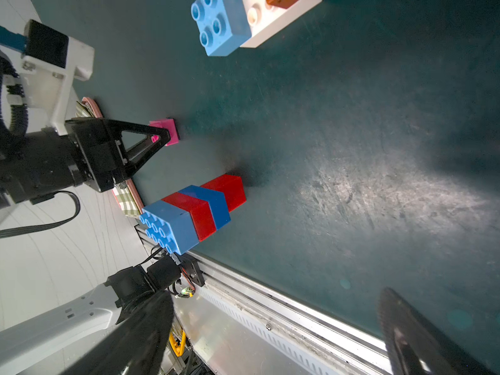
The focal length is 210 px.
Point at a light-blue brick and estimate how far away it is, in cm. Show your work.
Location: (218, 16)
Endpoints: (199, 31), (246, 18)
Span in the image = sqrt((246 - 199)**2 + (31 - 18)**2) = 49 px
Actual span ~ 3.5 cm
Distance = focal length * actual span / span in the image = 210 * 3.5 / 49 = 15.0 cm
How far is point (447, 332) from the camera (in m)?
0.159
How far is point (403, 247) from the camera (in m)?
0.158
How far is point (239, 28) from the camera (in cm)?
14.3
